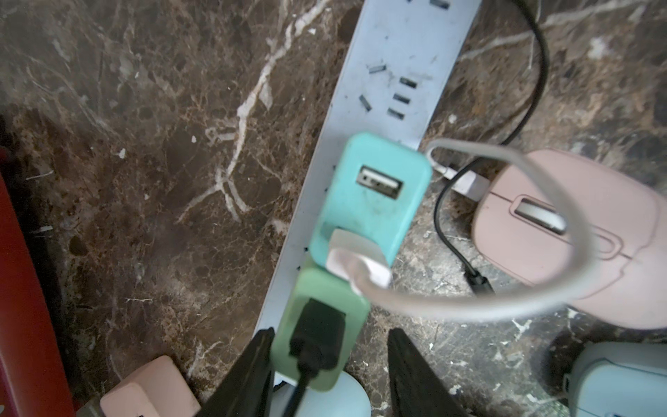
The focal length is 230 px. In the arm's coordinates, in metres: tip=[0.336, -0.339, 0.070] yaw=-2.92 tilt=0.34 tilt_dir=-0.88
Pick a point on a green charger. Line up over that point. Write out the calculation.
Green charger: at (354, 320)
Going straight down, the gripper lands at: (330, 340)
Offset right in the picture ≈ 0.011 m
Offset up in the picture ≈ 0.021 m
Picture right, in the arm's axes = (cos(yaw), sin(yaw)) = (cos(-2.92), sin(-2.92)) = (-0.976, -0.220)
Picture up, in the arm's axes = (-sin(yaw), cos(yaw)) = (0.220, -0.976)
Move = offset right × picture right + offset up × picture up = 0.011 × (-0.976, -0.220) + 0.021 × (0.220, -0.976) = (-0.006, -0.023) m
New position = tip + move = (0.336, -0.339) + (-0.006, -0.023) = (0.330, -0.362) m
Distance to move = √((-0.006)² + (-0.023)²) = 0.024 m
Lined up to begin with (within 0.02 m)? 0.024 ≥ 0.02, so no
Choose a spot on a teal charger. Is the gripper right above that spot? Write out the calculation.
Teal charger: at (372, 202)
Going straight down, the gripper lands at: (330, 340)
Offset right in the picture ≈ 0.015 m
Offset up in the picture ≈ 0.056 m
Picture right, in the arm's axes = (cos(yaw), sin(yaw)) = (cos(-2.92), sin(-2.92)) = (-0.976, -0.220)
Picture up, in the arm's axes = (-sin(yaw), cos(yaw)) = (0.220, -0.976)
Move = offset right × picture right + offset up × picture up = 0.015 × (-0.976, -0.220) + 0.056 × (0.220, -0.976) = (-0.002, -0.058) m
New position = tip + move = (0.336, -0.339) + (-0.002, -0.058) = (0.334, -0.397) m
Distance to move = √((-0.002)² + (-0.058)²) = 0.058 m
Lined up (within 0.02 m)? 0.058 ≥ 0.02, so no
